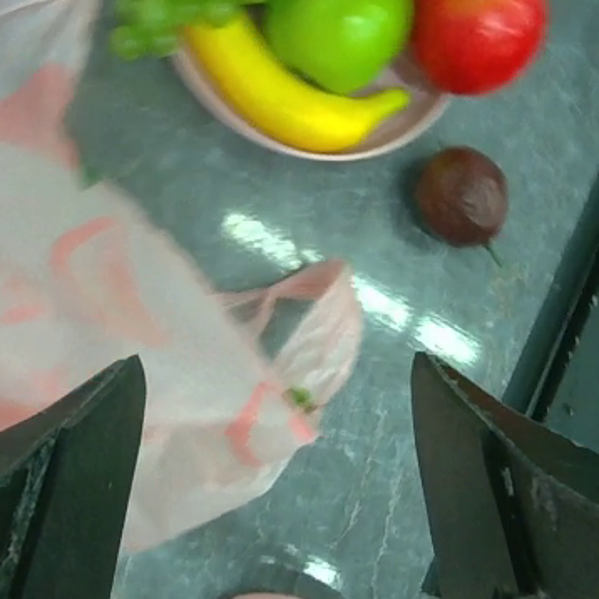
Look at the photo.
Scrolling through this picture from its upper end, which of the banana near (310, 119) or the red fruit near (481, 24) do you come across first?
the red fruit
Would you disagree or agree that, from the camera's view, the red fruit near (481, 24) is not on the gripper's left?
agree
Starting at the red fruit near (481, 24) in the picture, which direction, left or right, leads horizontally to the banana?
left
If the items were numbered upward starting from the bottom of the picture, which of the red fruit near (481, 24) or the banana gets the larger number?
the red fruit
